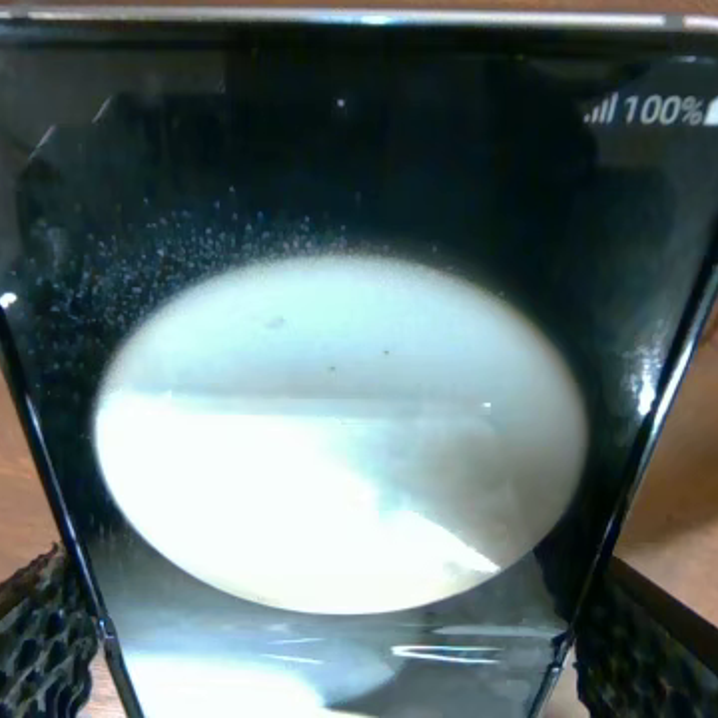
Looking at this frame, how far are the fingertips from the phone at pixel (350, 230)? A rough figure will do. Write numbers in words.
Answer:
Six centimetres
